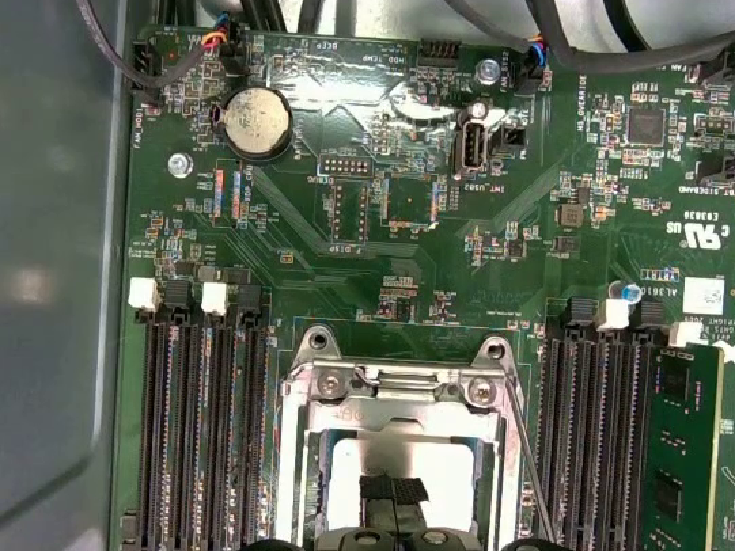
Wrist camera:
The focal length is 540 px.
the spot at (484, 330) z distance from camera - 170 millimetres
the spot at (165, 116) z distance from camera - 168 millimetres
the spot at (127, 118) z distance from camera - 166 millimetres
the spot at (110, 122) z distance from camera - 160 millimetres
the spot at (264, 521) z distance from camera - 166 millimetres
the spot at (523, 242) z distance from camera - 171 millimetres
